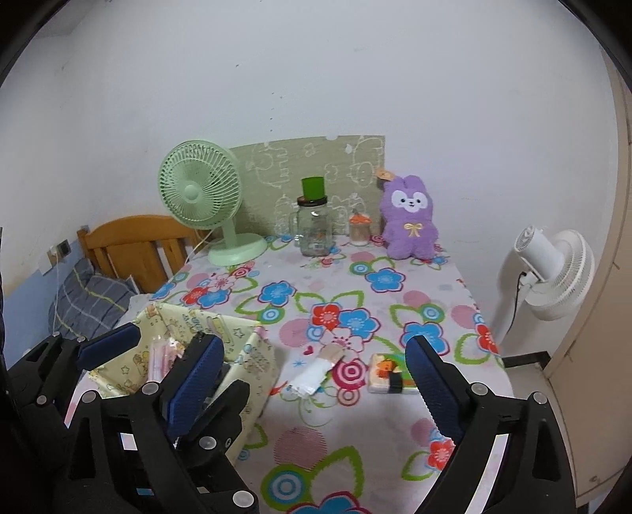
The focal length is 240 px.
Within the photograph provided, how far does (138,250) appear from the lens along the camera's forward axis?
0.831m

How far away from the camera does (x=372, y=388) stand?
0.260 metres

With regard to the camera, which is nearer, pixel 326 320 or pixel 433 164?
pixel 326 320

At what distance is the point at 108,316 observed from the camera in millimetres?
694

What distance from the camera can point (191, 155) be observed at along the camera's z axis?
1.380 ft

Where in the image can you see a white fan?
[549, 273]

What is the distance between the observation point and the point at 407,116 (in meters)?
0.501

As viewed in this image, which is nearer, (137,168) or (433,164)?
(433,164)

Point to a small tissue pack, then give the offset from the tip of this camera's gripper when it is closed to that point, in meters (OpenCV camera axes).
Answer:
(391,378), offset (0.092, 0.093, 0.133)

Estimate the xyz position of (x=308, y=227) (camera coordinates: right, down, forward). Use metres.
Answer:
(-0.012, -0.100, 0.555)

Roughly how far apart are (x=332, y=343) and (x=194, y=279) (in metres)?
0.392

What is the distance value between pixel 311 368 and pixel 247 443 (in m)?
0.128

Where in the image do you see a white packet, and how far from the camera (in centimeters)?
(316, 372), 28.7 centimeters

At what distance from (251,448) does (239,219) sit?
0.653 meters

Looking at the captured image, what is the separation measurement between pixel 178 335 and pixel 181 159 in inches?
14.21

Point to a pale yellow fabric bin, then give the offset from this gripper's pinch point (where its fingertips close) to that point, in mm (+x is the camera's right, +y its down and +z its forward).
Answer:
[253, 364], offset (-64, 60, 105)

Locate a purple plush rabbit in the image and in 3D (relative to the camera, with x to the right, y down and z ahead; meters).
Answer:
(411, 218), at (0.224, -0.121, 0.521)

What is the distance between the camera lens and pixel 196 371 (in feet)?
0.266

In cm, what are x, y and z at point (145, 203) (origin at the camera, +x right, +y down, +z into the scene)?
(-64.5, -25.8, 74.6)

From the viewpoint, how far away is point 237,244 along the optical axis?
2.130ft

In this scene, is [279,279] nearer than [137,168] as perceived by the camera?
Yes

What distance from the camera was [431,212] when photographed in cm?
53.6
